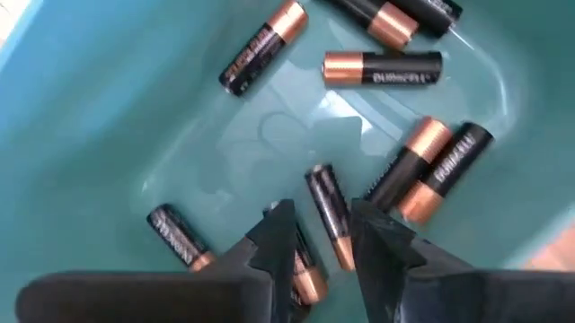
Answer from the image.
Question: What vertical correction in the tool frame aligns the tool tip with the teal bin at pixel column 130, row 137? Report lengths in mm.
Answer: Go 21 mm up.

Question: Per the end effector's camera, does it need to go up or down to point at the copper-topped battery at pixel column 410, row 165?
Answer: Up from the camera's view.

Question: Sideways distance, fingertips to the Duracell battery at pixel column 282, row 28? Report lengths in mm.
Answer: It's 14 mm left.

